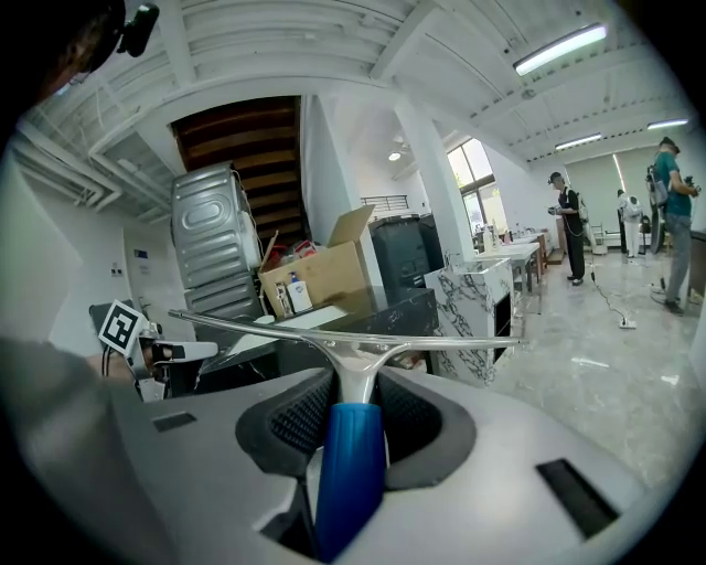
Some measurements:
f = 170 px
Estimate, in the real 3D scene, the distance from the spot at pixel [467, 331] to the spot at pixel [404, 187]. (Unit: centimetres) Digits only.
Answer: 476.8
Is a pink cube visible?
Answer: No
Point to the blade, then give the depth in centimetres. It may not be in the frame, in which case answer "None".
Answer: [328, 336], 13.1 cm
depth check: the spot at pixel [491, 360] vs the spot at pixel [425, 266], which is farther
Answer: spot at pixel [425, 266]
